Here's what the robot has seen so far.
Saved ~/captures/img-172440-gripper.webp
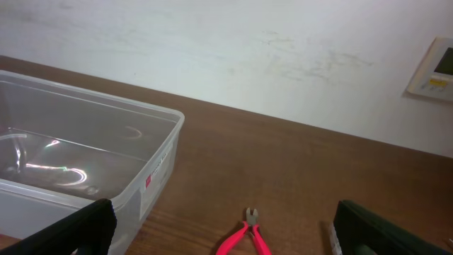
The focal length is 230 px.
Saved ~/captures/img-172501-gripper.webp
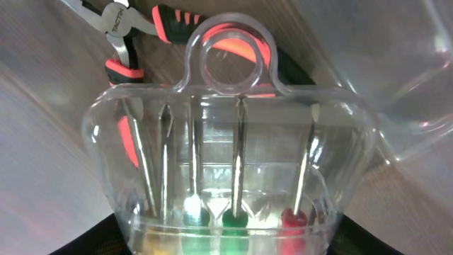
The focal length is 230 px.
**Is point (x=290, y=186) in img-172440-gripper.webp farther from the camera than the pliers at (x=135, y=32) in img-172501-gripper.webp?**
yes

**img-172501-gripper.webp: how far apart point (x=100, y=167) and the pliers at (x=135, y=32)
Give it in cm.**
10.8

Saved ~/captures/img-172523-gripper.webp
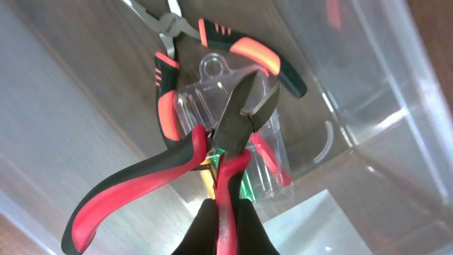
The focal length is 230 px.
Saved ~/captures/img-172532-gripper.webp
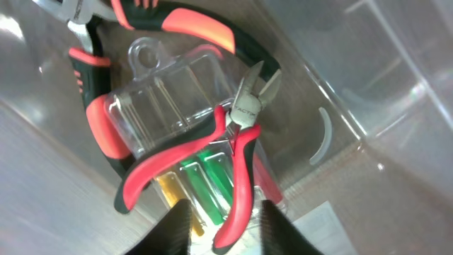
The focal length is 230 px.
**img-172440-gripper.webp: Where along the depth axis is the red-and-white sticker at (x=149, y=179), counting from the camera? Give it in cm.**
24.4

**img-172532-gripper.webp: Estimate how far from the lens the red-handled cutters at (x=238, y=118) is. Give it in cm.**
10.9

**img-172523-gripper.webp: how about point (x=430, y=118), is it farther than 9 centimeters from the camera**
yes

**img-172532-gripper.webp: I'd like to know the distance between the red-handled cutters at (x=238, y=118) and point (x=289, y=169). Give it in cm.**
7.0

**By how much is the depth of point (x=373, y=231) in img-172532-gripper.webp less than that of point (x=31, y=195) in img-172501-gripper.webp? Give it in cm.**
2.6

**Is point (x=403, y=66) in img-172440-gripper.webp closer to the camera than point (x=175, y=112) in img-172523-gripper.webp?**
no

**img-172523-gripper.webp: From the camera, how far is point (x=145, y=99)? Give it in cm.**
19.2

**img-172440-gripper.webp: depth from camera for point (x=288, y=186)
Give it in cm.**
38.1

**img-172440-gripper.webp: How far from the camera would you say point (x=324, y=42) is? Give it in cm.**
51.8

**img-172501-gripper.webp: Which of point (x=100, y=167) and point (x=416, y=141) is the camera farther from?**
point (x=100, y=167)

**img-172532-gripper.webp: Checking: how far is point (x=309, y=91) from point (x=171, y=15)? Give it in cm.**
8.8

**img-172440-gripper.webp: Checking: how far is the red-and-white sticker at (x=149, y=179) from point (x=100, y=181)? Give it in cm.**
12.5

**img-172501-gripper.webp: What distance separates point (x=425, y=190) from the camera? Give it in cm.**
15.1

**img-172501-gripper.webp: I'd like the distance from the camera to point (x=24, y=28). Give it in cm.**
13.9

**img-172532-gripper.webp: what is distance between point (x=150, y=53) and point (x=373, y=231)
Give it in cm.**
20.2

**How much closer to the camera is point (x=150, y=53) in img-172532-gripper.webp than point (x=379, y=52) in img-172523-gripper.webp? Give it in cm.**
4.2

